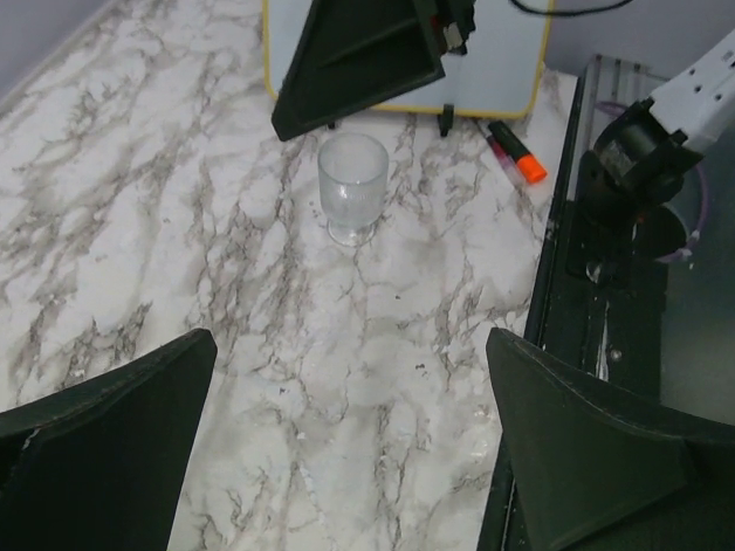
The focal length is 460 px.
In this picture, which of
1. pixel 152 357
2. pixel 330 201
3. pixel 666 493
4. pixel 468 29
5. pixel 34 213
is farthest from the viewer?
pixel 34 213

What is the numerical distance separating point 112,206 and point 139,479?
511 millimetres

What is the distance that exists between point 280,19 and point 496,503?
0.583 m

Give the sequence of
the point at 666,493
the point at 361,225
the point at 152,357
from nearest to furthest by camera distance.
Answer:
the point at 666,493 → the point at 152,357 → the point at 361,225

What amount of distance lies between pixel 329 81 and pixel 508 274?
1.212 ft

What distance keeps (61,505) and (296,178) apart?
51.6 centimetres

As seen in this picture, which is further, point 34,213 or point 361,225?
point 34,213

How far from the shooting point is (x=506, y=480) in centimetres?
40.9

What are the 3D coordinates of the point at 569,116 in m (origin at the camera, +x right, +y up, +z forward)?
(0.286, 0.226, 0.647)

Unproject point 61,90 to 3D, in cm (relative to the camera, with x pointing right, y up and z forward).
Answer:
(-41.3, 25.0, 61.9)

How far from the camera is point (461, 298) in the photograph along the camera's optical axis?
0.497m

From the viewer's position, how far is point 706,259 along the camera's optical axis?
1.746ft

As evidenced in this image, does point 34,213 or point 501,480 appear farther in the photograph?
point 34,213

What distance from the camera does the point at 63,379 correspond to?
17.03 inches

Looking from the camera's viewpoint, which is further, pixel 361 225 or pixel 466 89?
pixel 466 89

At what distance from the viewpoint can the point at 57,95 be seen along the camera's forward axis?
61.5 centimetres

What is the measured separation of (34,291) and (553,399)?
54.1cm

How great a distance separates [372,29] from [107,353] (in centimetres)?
40.5

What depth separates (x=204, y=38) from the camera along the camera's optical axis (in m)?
0.688

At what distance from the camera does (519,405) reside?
0.389ft

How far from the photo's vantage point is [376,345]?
0.466m

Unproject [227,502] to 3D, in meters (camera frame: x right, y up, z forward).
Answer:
(-0.120, -0.195, 0.390)

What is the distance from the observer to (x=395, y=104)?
59.6cm
